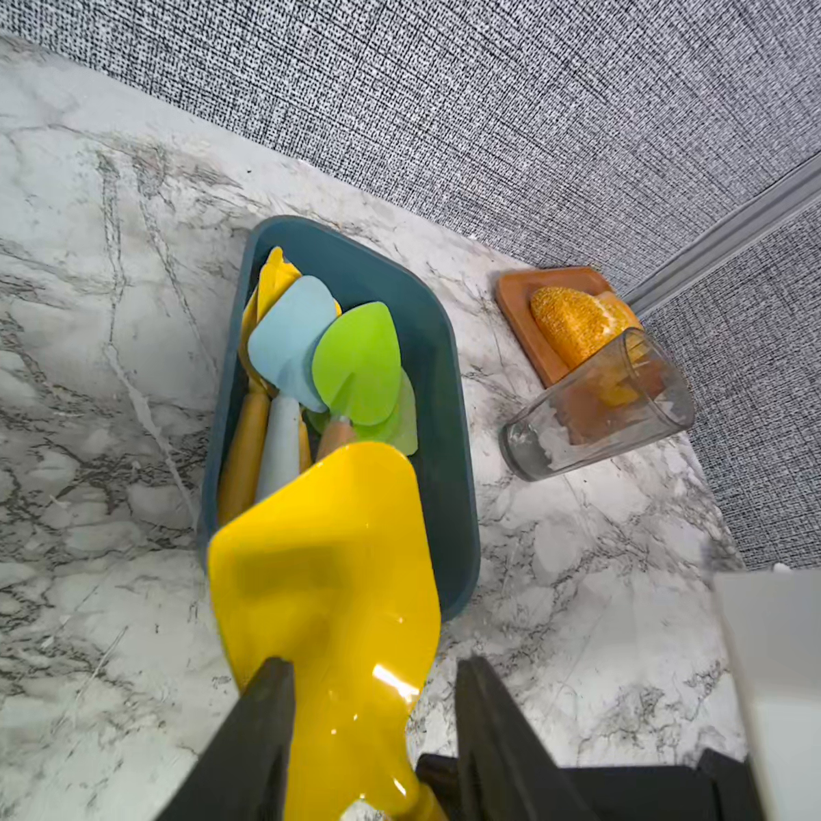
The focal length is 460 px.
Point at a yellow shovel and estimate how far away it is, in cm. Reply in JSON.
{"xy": [321, 571], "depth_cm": 12.6}
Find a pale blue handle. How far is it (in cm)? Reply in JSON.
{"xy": [280, 460], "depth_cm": 25.4}
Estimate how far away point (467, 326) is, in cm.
47.4
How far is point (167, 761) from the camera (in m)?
0.204
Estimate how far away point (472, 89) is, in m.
0.442
